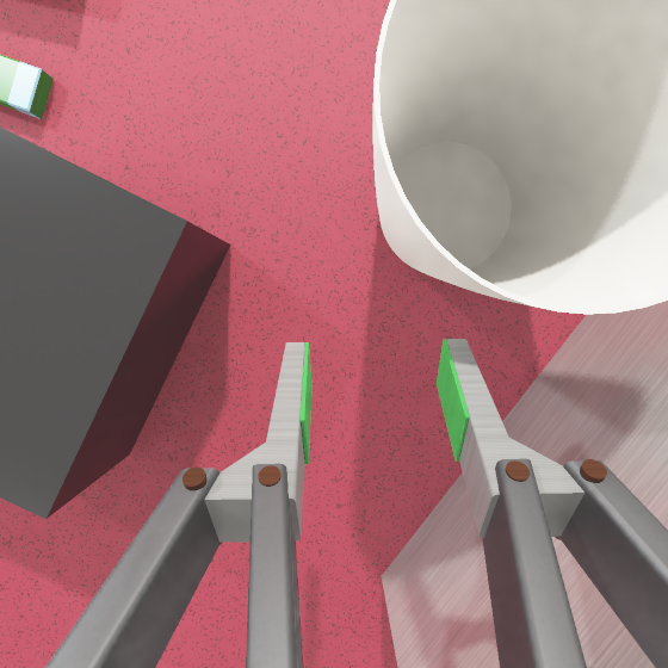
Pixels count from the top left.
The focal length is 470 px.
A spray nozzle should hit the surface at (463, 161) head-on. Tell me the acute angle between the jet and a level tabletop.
90°
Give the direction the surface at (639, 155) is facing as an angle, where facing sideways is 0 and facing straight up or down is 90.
6°
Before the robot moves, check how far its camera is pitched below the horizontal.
86°
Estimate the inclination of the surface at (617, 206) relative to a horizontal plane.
84°
